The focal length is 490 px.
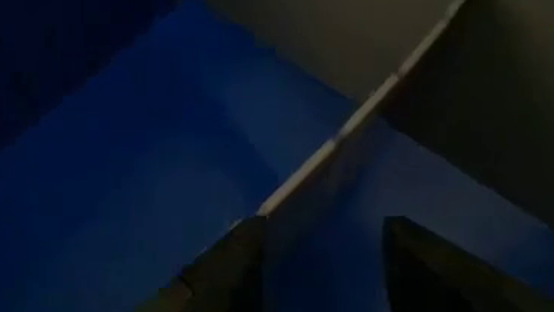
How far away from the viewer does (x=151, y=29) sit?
15.33 inches

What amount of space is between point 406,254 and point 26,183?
0.292 meters

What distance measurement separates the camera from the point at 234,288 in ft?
0.235

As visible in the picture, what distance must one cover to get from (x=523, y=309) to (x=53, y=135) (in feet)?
1.090

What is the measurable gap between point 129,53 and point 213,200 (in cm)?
15.2

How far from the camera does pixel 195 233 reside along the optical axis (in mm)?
288

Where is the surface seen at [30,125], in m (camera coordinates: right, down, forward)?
(-0.172, -0.021, 0.337)

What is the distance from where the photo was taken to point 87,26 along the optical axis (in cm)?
33.8

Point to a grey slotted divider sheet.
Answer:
(354, 126)

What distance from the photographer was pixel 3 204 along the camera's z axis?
305 millimetres

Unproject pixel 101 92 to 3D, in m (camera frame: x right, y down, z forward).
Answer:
(-0.129, -0.047, 0.356)

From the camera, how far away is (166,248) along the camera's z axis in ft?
0.928

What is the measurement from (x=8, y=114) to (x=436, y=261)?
1.037ft

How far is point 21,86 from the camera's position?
0.317 meters

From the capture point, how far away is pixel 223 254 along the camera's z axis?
83 millimetres
